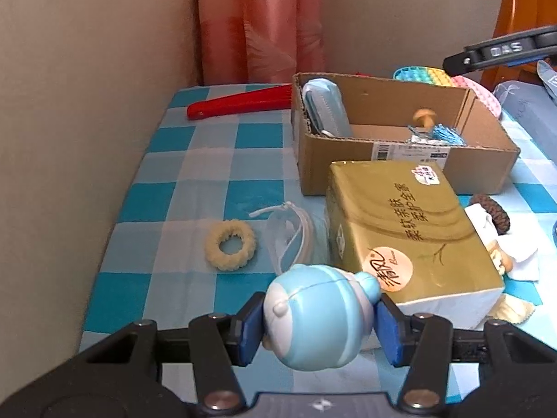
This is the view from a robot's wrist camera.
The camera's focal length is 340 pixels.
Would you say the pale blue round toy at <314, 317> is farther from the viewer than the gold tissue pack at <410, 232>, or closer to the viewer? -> closer
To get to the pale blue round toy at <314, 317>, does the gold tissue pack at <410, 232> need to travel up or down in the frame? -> down
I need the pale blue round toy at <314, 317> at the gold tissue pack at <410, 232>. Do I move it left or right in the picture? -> right
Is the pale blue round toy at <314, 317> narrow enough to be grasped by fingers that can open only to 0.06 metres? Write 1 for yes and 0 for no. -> 1
